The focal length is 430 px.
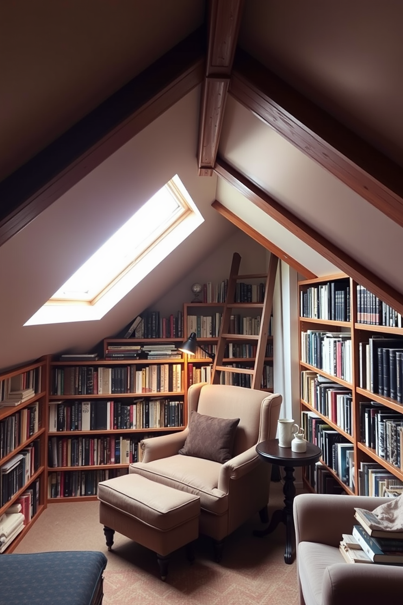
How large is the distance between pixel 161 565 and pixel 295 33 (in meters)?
2.70

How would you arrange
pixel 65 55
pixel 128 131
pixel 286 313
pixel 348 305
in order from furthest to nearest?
pixel 286 313 > pixel 348 305 > pixel 128 131 > pixel 65 55

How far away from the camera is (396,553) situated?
1.69 m

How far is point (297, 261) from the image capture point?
3324mm

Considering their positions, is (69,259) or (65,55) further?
(69,259)

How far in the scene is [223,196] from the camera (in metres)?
2.96

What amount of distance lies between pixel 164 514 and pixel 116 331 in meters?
1.98

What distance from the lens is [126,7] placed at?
40.3 inches

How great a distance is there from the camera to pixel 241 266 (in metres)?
4.44

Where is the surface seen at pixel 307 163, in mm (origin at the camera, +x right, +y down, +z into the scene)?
(426, -560, 1718)

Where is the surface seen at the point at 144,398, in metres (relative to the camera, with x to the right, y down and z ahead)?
(-0.53, 0.90, 4.02)

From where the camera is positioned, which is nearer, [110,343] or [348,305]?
[348,305]

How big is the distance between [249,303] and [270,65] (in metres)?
2.65

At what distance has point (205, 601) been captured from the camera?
2.33 meters

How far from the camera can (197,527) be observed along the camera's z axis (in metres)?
2.66

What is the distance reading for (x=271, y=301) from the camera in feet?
12.3

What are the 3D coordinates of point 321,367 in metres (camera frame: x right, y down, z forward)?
(0.89, 0.48, 3.17)

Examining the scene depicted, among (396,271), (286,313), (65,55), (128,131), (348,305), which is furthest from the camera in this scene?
(286,313)

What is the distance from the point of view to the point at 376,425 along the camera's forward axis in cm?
230

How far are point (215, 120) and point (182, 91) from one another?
0.32 metres

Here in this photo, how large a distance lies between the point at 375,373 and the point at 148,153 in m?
1.60

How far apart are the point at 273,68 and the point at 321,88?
199 millimetres

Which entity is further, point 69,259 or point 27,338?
point 27,338
